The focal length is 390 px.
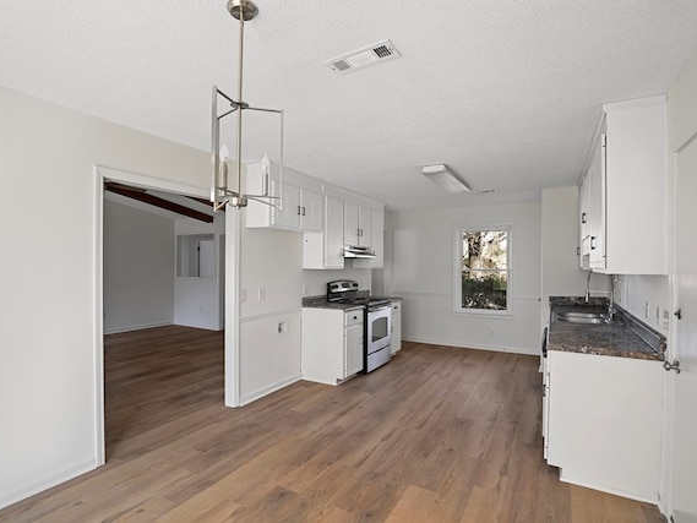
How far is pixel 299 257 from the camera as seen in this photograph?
4.81m

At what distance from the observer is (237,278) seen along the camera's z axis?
12.6 ft

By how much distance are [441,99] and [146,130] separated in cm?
218

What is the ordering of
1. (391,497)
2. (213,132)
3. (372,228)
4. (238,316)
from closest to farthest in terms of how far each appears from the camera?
(213,132) → (391,497) → (238,316) → (372,228)

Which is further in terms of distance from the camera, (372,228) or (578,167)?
(372,228)

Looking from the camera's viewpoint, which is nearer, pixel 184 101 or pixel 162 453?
pixel 184 101

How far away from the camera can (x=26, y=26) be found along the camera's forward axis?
1.67 metres

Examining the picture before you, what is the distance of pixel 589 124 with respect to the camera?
2807mm

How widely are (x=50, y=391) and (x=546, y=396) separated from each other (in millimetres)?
3252

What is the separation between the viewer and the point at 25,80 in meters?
2.17

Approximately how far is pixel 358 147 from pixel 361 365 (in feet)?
9.32

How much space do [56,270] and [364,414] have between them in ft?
9.03

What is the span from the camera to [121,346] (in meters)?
6.79

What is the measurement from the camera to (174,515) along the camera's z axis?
2.22 m

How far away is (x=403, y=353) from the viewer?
6.32m

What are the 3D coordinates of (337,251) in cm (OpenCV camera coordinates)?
(-14, -13, 505)

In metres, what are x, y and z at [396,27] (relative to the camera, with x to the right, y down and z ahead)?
(0.20, -0.99, 1.66)

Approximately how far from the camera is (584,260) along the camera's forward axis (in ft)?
12.7

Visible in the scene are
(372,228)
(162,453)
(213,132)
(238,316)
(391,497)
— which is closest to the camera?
(213,132)

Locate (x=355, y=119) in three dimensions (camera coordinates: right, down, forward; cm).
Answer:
(5, -100, 276)

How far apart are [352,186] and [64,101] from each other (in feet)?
10.6

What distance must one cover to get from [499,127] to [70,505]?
3711 mm

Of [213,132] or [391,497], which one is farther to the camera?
[391,497]
